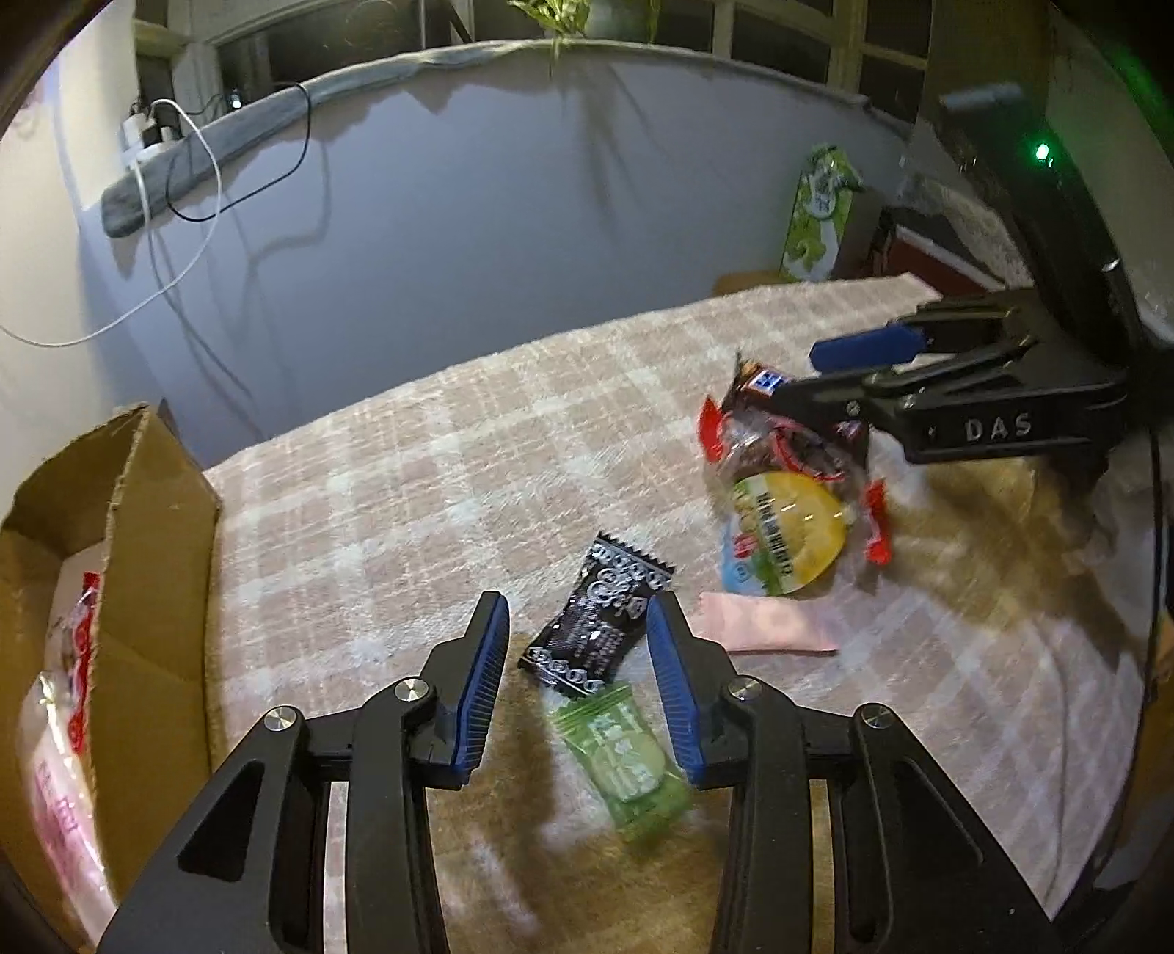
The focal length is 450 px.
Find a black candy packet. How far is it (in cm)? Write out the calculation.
Position in the image: (599, 617)
Edges: (554, 689), (641, 551)
Span in the image = sqrt((641 - 554)^2 + (689 - 551)^2) = 163 px
Physical span: about 5.1 cm
Distance from the camera = focal length * physical span / span in the image = 450 * 5.1 / 163 = 14.1 cm
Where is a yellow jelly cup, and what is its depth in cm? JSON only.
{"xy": [786, 529], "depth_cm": 13.6}
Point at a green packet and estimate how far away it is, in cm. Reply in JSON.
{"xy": [624, 756], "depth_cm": 11.1}
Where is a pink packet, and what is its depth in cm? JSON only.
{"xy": [771, 632], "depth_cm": 13.2}
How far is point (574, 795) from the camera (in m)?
0.107
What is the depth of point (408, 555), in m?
0.155
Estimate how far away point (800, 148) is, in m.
0.595
